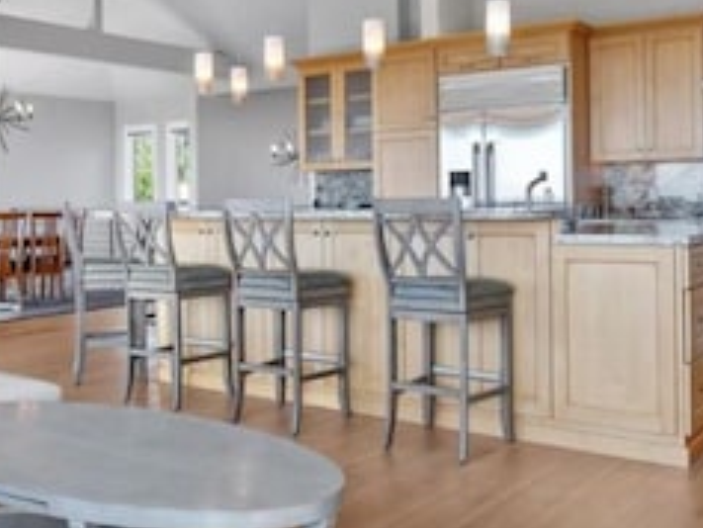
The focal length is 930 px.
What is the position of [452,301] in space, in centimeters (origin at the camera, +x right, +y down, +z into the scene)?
(42, 14, 399)

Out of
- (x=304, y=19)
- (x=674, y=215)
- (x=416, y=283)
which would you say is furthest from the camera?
(x=304, y=19)

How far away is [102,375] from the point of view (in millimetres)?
5710

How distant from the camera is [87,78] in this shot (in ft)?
39.3

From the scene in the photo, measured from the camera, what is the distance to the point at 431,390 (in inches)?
160

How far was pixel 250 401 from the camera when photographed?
5.04 meters

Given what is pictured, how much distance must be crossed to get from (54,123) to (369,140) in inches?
262

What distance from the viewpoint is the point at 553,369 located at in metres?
4.18

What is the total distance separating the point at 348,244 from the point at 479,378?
101 cm

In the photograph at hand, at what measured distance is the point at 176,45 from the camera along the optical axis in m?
10.8

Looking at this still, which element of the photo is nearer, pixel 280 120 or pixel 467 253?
pixel 467 253

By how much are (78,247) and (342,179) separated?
3.31 m

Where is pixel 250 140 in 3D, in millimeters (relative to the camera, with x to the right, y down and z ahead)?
(-1268, -1554, 11369)

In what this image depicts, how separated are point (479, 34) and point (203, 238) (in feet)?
9.49

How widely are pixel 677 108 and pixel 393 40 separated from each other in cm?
233

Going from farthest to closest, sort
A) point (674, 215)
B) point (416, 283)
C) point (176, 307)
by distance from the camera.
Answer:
point (674, 215) > point (176, 307) > point (416, 283)

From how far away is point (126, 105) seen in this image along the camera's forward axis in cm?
1327

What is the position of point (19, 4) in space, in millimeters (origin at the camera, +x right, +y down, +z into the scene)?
(-3439, -2693, 9187)

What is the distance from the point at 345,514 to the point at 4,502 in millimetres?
1482

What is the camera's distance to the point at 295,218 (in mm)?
4733

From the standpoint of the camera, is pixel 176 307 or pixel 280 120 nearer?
pixel 176 307

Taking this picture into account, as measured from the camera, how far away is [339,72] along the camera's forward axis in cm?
757
